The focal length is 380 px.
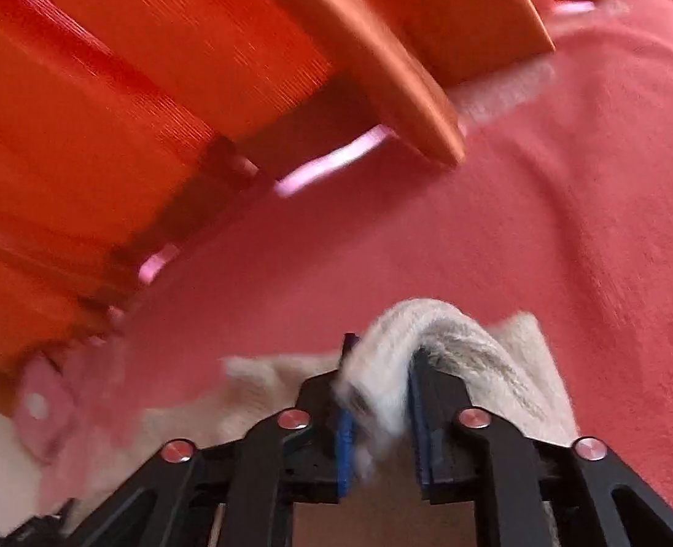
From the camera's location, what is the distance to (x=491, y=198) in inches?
9.26

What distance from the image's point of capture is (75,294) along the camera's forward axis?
1.730ft

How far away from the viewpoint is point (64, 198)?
407mm

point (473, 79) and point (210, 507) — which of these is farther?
point (473, 79)

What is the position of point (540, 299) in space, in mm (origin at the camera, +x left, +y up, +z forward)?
(-106, -15, 179)

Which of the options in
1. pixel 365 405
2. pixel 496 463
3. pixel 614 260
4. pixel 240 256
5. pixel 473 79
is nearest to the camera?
pixel 496 463

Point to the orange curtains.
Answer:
[75,55]

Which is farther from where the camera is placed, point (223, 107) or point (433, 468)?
point (223, 107)

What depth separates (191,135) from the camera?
0.420 metres

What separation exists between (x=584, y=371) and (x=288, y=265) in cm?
25.4

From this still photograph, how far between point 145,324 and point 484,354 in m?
0.491

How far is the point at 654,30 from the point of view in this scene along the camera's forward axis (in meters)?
0.200

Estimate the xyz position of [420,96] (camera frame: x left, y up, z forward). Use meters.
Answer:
(-0.054, 0.119, 0.233)

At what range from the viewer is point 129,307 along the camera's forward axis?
569 mm

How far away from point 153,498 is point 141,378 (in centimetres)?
41.2

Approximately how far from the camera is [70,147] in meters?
0.362

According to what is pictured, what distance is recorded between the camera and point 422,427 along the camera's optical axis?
0.080 meters

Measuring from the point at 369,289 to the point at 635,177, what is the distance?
0.623ft
